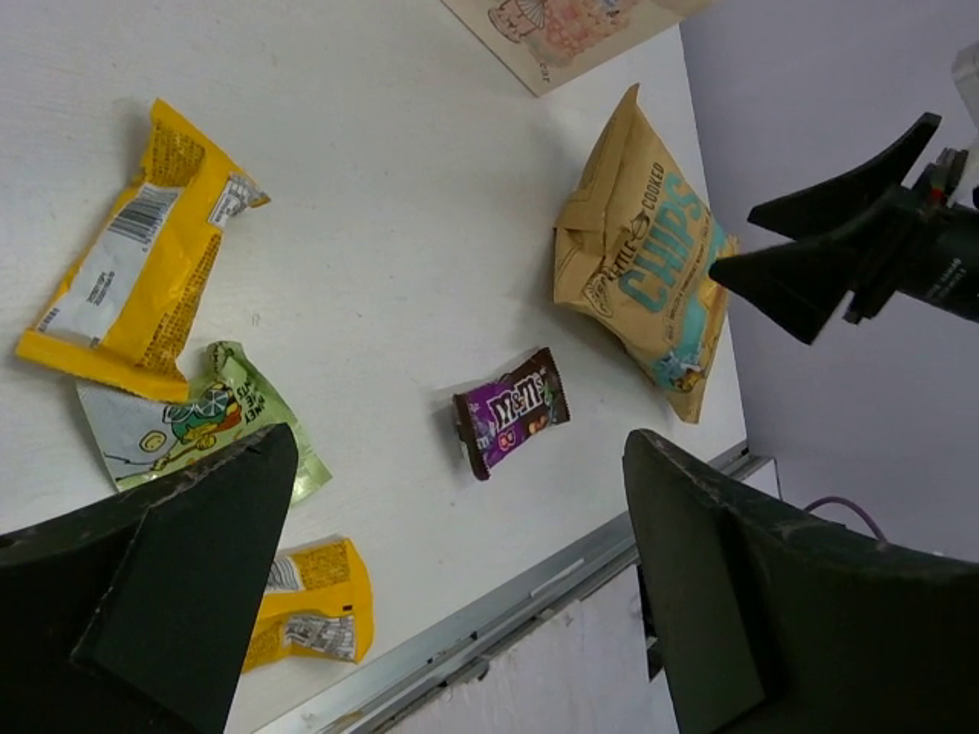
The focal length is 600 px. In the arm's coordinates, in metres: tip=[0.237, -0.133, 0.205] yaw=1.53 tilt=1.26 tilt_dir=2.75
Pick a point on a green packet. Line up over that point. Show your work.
Green packet: pixel (147, 439)
Spot straight below the gripper: (167, 467)
Error right in the image ≈ -0.014 m
Error up in the image ≈ 0.010 m
Image right, in the arm's axes = (cos(yaw), sin(yaw)) = (cos(1.53), sin(1.53)) = (0.041, 0.999)
Image up, in the arm's axes = (-sin(yaw), cos(yaw)) = (-0.999, 0.041)
Move = error right · image right + error up · image up = -0.014 · (0.041, 0.999) + 0.010 · (-0.999, 0.041) = (-0.011, -0.014) m
New position = tip + move = (0.237, -0.133) + (-0.011, -0.014) = (0.226, -0.147) m
Distance to move = √((-0.011)² + (-0.014)²) = 0.018 m
Lined up already (within 0.02 m)? 0.018 < 0.02, so yes
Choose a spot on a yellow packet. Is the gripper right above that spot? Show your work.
Yellow packet: pixel (113, 328)
Spot straight below the gripper: (167, 467)
Error right in the image ≈ -0.035 m
Error up in the image ≈ 0.055 m
Image right, in the arm's axes = (cos(yaw), sin(yaw)) = (cos(1.53), sin(1.53)) = (0.041, 0.999)
Image up, in the arm's axes = (-sin(yaw), cos(yaw)) = (-0.999, 0.041)
Move = error right · image right + error up · image up = -0.035 · (0.041, 0.999) + 0.055 · (-0.999, 0.041) = (-0.056, -0.033) m
New position = tip + move = (0.237, -0.133) + (-0.056, -0.033) = (0.181, -0.166) m
Distance to move = √((-0.056)² + (-0.033)²) = 0.065 m
Lined up (within 0.02 m)? 0.065 ≥ 0.02, so no
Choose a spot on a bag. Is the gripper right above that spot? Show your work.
Bag: pixel (637, 245)
Spot straight below the gripper: (167, 467)
Error right in the image ≈ 0.310 m
Error up in the image ≈ 0.189 m
Image right, in the arm's axes = (cos(yaw), sin(yaw)) = (cos(1.53), sin(1.53)) = (0.041, 0.999)
Image up, in the arm's axes = (-sin(yaw), cos(yaw)) = (-0.999, 0.041)
Move = error right · image right + error up · image up = 0.310 · (0.041, 0.999) + 0.189 · (-0.999, 0.041) = (-0.176, 0.317) m
New position = tip + move = (0.237, -0.133) + (-0.176, 0.317) = (0.061, 0.184) m
Distance to move = √((-0.176)² + 0.317²) = 0.363 m
Lined up (within 0.02 m)? 0.363 ≥ 0.02, so no
